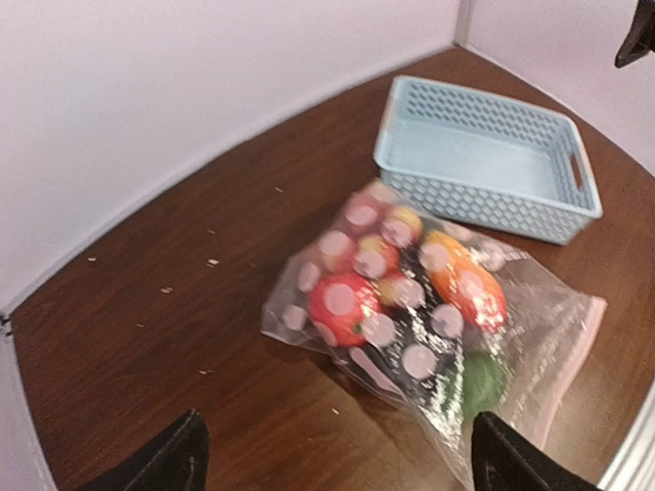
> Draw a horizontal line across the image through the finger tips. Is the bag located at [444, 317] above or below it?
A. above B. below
A
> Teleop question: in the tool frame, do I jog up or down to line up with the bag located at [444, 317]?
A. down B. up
A
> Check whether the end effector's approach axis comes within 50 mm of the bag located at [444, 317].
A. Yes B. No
B
